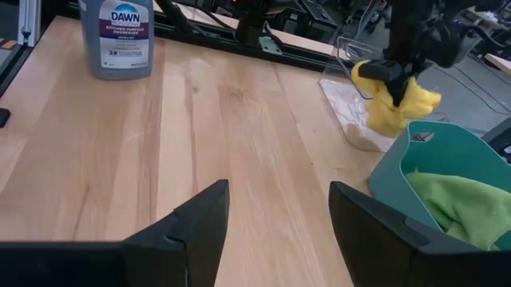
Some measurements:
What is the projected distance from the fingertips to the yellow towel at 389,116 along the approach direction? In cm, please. 35.5 centimetres
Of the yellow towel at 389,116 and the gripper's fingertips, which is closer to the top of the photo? The yellow towel at 389,116
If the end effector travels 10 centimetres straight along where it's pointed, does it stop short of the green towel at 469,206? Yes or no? Yes
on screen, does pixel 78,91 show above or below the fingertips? Above
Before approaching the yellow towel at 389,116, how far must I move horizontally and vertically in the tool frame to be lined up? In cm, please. Right: 22.6 centimetres, then down: 6.0 centimetres
